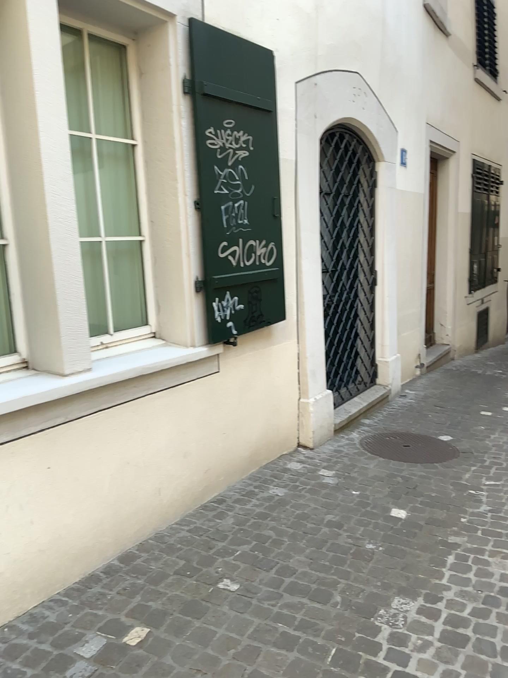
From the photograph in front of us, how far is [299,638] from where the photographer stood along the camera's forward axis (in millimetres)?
2105

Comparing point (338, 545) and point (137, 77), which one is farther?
point (137, 77)

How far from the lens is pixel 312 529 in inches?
116

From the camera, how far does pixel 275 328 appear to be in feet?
12.7

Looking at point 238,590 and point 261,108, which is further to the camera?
point 261,108

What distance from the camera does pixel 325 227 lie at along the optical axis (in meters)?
4.28

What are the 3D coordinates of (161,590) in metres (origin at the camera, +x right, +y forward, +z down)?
(-0.40, 2.40, 1.07)

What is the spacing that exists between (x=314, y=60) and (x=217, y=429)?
264 centimetres

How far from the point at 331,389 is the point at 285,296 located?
1.15m

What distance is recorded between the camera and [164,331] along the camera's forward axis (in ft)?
10.5

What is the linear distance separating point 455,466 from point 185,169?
103 inches

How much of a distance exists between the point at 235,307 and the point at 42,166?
4.46 feet

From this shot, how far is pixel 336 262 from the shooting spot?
452 cm

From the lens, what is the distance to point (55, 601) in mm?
2338

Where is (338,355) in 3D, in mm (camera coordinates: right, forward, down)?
(705, 4762, 151)

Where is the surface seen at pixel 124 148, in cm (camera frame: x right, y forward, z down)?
(-71, 307, -102)

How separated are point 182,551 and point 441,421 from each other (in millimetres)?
2944

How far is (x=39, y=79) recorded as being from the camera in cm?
225

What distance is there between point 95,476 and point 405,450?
2425 mm

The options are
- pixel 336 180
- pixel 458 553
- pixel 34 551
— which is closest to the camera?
pixel 34 551

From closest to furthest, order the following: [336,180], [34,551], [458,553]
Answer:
[34,551]
[458,553]
[336,180]

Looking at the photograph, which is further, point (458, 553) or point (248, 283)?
point (248, 283)

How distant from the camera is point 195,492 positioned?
321cm
